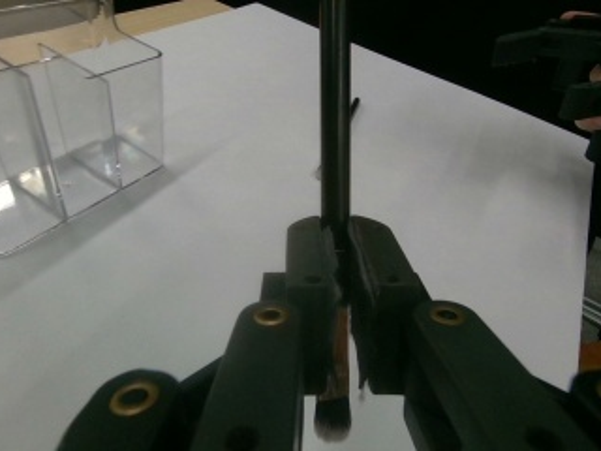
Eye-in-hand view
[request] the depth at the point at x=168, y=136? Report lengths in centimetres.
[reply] 33.2 centimetres
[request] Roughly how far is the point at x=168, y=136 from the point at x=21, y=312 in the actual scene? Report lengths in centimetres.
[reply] 17.7 centimetres
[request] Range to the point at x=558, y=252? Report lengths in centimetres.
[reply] 32.3 centimetres
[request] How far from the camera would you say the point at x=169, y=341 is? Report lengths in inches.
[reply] 8.2 inches
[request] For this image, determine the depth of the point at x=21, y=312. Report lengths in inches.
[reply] 8.0 inches
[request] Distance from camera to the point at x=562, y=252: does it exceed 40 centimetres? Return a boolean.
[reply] False
